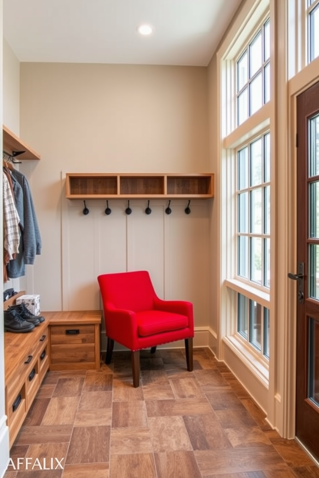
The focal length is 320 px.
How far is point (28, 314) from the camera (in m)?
2.703
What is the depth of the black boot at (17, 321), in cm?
251.2
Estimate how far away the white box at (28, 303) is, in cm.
291.6
